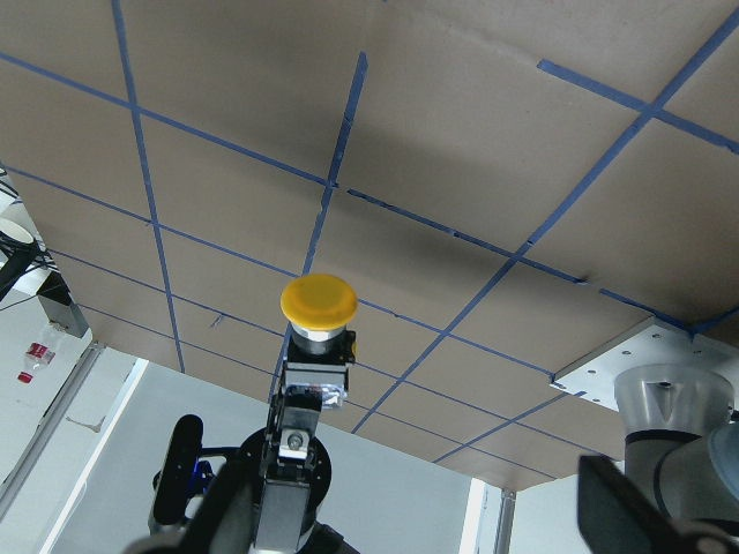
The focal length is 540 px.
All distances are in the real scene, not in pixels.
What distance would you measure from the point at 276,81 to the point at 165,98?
0.14 metres

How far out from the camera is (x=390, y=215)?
64.7 centimetres

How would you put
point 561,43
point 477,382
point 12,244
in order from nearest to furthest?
point 561,43, point 477,382, point 12,244

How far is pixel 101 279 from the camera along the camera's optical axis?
1.06m

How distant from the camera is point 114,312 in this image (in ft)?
3.88

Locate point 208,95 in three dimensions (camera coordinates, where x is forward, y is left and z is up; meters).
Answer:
(0.566, 0.172, 0.192)

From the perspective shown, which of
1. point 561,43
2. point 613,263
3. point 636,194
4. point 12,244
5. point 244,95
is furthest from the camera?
point 12,244

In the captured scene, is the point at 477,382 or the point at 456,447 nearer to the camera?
the point at 477,382

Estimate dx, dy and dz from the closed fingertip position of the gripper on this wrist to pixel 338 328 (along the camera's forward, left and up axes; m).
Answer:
(0.175, 0.032, 0.026)

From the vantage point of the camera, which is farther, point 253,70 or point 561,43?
point 253,70

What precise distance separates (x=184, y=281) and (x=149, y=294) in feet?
0.47

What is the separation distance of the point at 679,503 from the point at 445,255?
0.38 m

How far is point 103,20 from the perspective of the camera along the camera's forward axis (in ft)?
1.71

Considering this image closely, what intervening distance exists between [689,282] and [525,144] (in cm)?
26.5

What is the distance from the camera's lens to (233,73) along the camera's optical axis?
53.2 cm

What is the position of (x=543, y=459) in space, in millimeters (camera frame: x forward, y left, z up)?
(1217, -388, -415)

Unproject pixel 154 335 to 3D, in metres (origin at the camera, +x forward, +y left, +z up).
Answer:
(1.237, 0.501, -0.134)

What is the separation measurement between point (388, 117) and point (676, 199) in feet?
0.94

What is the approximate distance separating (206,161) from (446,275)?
0.34 m

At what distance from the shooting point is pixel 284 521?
0.35 metres

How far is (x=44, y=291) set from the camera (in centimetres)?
127.7

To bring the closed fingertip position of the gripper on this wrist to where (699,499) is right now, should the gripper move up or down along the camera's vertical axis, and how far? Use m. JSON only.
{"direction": "down", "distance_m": 0.172}

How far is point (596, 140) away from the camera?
48.2 cm

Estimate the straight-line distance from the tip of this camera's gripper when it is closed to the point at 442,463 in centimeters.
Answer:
137.4

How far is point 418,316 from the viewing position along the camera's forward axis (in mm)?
833

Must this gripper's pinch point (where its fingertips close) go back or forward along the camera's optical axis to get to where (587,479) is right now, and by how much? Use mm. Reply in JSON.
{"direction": "back", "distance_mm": 21}

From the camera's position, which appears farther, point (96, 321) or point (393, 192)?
point (96, 321)
